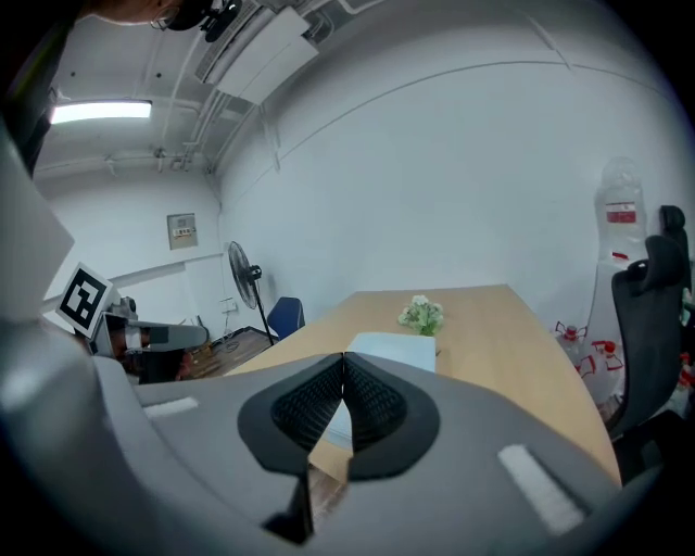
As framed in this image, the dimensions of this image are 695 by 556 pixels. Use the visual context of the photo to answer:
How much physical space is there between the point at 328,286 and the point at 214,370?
1834 mm

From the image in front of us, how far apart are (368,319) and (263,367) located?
46.3 centimetres

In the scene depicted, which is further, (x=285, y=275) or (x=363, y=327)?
(x=285, y=275)

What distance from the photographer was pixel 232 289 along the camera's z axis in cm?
240.9

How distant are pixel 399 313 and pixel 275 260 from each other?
1.411 metres

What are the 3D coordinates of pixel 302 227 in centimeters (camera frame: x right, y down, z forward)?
(-36.7, -39.9, 136.3)

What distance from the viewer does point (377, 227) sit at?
40.02 inches

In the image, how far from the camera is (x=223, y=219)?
2.275 m

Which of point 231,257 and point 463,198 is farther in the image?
point 231,257

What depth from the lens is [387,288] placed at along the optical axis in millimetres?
1068

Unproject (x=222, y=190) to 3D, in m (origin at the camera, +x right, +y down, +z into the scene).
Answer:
(-2.034, -1.379, 2.177)

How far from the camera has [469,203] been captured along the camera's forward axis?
2.317ft

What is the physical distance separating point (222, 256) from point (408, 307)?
2.915 m

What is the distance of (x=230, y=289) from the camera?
2447 millimetres

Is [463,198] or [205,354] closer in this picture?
[463,198]

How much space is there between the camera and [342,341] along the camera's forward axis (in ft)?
1.901

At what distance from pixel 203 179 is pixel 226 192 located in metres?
0.625

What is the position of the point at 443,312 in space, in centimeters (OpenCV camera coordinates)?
(40.8, 15.9, 61.3)

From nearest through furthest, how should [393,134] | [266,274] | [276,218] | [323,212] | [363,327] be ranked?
[363,327], [393,134], [323,212], [276,218], [266,274]

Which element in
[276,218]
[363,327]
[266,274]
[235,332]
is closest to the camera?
[363,327]

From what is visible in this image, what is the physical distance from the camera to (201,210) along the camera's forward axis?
206.7 cm

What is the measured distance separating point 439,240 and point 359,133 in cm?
88.6

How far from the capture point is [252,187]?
1673 mm
